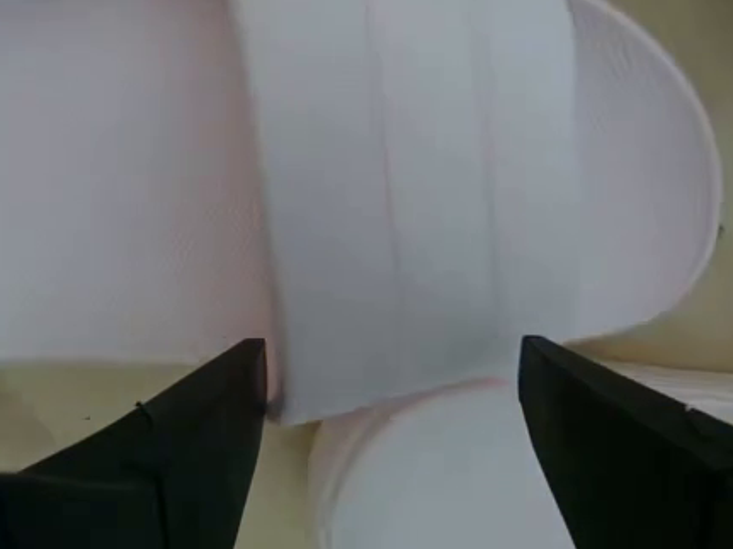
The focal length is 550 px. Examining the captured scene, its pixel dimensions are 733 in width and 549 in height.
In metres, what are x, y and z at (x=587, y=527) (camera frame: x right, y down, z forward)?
(0.033, 0.038, 0.084)

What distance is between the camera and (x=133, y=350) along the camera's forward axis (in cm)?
16.4

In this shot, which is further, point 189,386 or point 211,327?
point 211,327

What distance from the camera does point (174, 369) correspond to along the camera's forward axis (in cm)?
17.0

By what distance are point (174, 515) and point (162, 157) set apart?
113mm

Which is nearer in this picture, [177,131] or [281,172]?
[281,172]

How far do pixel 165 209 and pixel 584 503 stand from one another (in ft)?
0.414

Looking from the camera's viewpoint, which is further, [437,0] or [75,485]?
[437,0]

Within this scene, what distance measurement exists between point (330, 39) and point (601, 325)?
0.123m

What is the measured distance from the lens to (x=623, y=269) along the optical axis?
0.588 feet

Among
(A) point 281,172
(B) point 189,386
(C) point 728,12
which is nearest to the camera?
(B) point 189,386

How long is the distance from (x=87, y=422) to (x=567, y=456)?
145 millimetres

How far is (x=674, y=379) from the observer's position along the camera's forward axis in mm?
199

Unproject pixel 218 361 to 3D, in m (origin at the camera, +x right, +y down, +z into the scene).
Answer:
(-0.025, 0.015, 0.091)

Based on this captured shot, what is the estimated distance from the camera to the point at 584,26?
158 millimetres

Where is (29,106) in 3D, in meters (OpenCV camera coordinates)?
(-0.090, -0.045, 0.141)

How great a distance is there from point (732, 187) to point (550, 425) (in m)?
0.146

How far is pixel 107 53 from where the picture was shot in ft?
0.462

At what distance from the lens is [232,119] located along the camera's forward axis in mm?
151

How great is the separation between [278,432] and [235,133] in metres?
0.097

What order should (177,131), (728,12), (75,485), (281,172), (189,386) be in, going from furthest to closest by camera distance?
(728,12)
(177,131)
(281,172)
(189,386)
(75,485)

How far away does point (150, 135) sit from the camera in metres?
0.148

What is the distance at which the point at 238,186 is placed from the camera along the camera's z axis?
15.6cm
